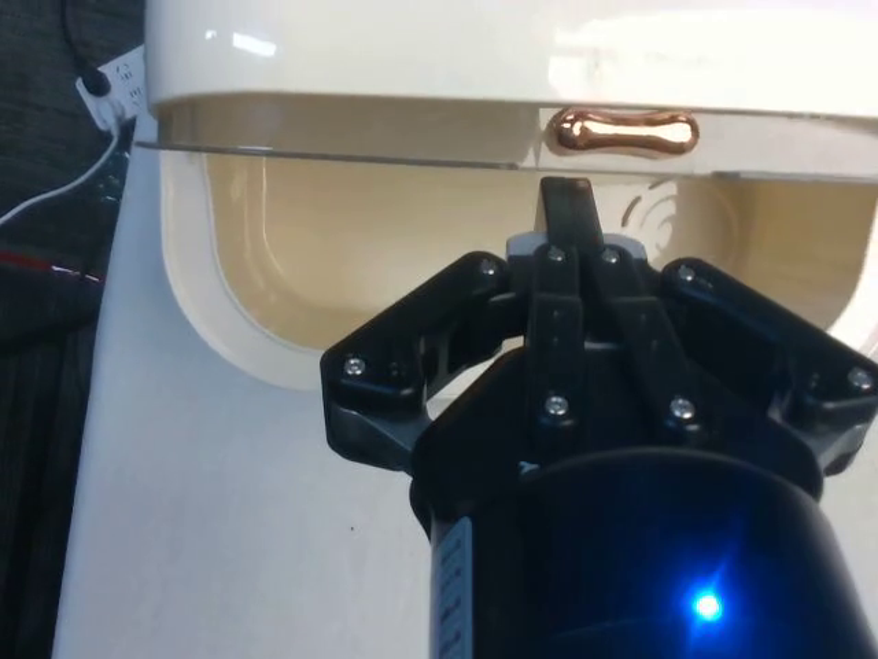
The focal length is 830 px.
the copper handle grip opening: 1.2 centimetres
object length the copper handle: 4.6 centimetres
